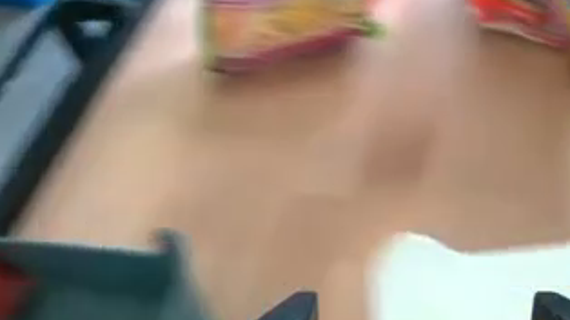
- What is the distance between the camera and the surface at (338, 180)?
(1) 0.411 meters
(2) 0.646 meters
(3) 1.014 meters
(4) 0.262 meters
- 1
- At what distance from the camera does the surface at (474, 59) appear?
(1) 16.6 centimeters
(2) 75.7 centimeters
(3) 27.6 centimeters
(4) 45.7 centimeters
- 4
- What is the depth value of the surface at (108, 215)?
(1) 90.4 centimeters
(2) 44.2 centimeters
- 2
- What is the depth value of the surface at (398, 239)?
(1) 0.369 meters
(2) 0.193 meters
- 1
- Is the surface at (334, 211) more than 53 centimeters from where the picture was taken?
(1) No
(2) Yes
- 1
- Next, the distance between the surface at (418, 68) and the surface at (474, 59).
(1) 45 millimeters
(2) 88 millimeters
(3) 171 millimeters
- 1
